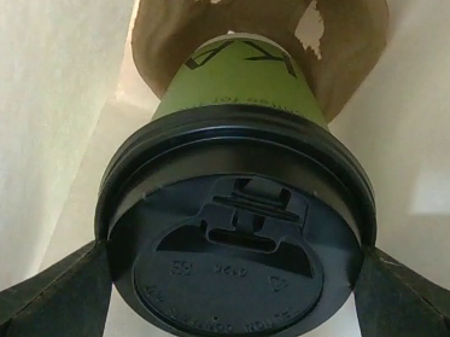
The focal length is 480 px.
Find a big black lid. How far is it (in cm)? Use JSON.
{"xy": [238, 215], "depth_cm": 12.8}
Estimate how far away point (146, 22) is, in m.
0.220
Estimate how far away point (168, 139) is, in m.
0.128
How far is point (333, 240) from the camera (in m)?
0.132
